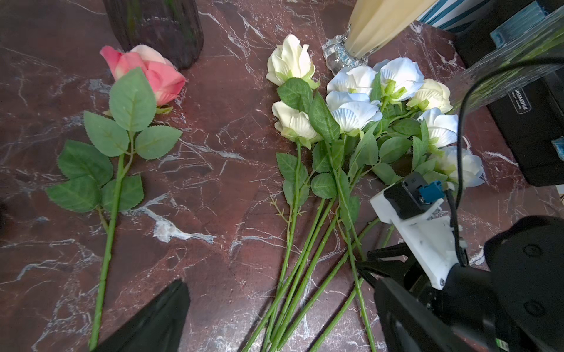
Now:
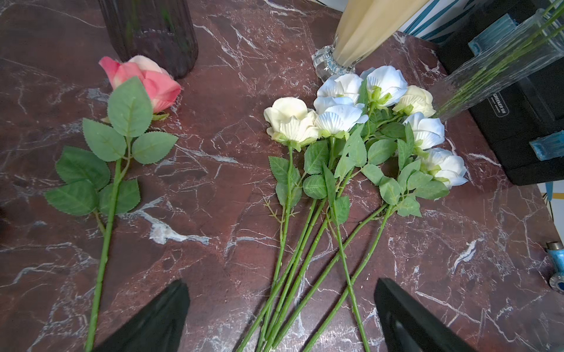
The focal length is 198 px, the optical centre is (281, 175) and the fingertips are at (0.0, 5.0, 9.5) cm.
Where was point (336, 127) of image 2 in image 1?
[350, 125]
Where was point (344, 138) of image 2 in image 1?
[358, 136]
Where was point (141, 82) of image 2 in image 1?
[144, 74]
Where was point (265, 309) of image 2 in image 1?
[271, 310]
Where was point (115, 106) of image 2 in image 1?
[117, 99]
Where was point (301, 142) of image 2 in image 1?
[311, 139]
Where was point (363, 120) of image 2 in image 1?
[378, 117]
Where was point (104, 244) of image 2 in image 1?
[107, 242]
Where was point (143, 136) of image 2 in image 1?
[147, 130]
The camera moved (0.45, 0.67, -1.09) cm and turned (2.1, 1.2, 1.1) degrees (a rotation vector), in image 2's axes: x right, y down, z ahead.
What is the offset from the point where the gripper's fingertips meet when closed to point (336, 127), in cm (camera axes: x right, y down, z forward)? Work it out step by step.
Same point in image 1: (350, 125)
Lens distortion: small
Corrected for the turn = (350, 125) rotated by (-2.1, -1.2, -1.1) degrees = (344, 132)
Disparity in x = 344 - 336 = 8 px, too small to triangulate
Estimated depth ≈ 28.1 cm
Right of the camera ≈ 7.8 cm
Down from the camera ≈ -6.4 cm
Offset = (right, down, depth) - fingertips = (7.8, -6.4, 28.1) - (0.0, 5.0, 9.5) = (7.8, -11.4, 18.6) cm
Between the fingers? no
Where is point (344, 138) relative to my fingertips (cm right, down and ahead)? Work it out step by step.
Same point in image 1: (358, 136)
Lens distortion: small
Corrected for the turn = (358, 136) rotated by (-2.1, -1.2, -1.1) degrees = (352, 142)
Disparity in x = 352 - 344 = 8 px, too small to triangulate
Estimated depth ≈ 28.7 cm
Right of the camera ≈ 9.1 cm
Down from the camera ≈ -5.0 cm
Offset = (right, down, depth) - fingertips = (9.1, -5.0, 28.7) - (0.0, 5.0, 9.5) = (9.1, -10.0, 19.2) cm
Between the fingers? no
